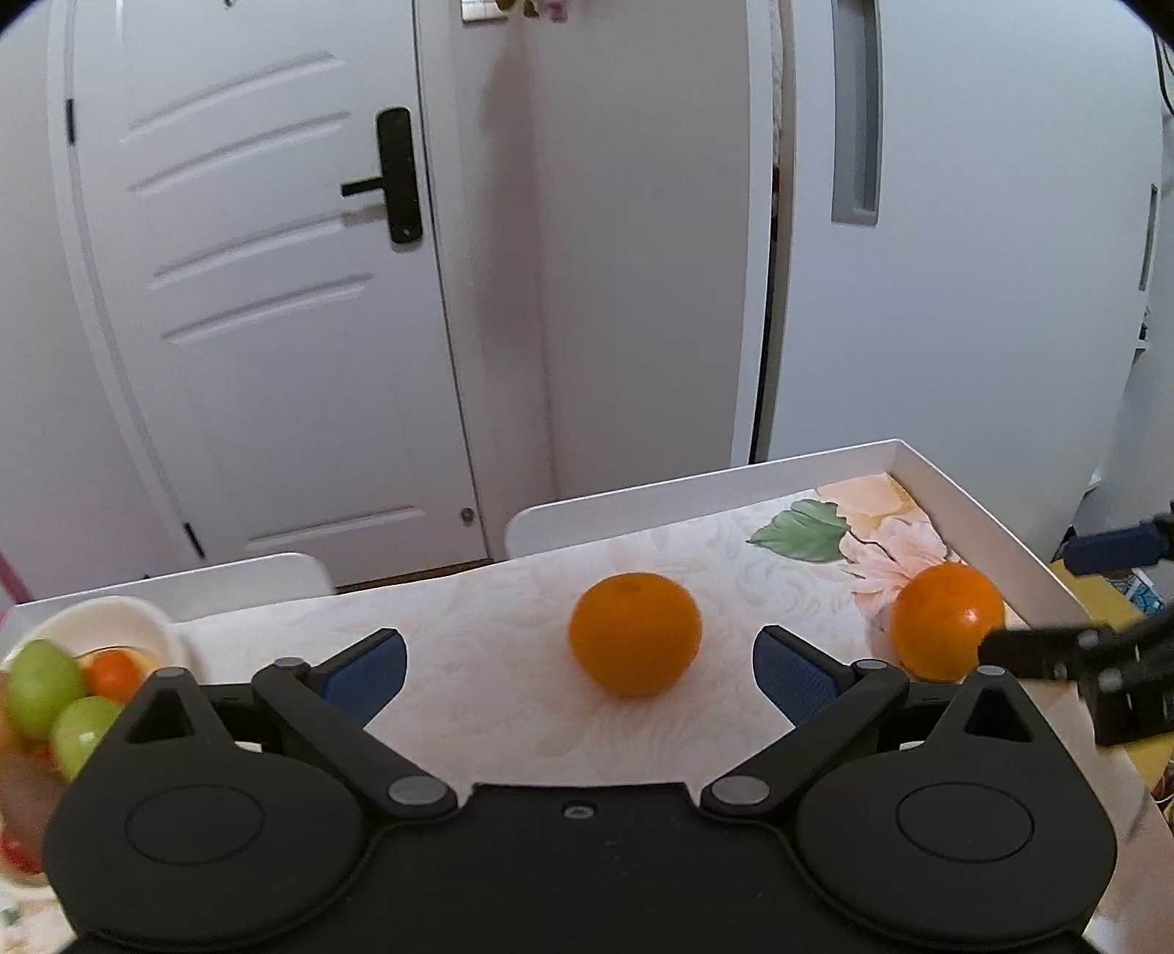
Someone facing the camera is told to glance toward the tomato near 124,680. With 12 o'clock straight ahead, should they glance nearer 9 o'clock or 3 o'clock? Answer: 3 o'clock
Seen from in front of a backlit sign showing this photo, does the orange near 633,630 appear to the left or right of the tomato near 124,680? Answer: Right
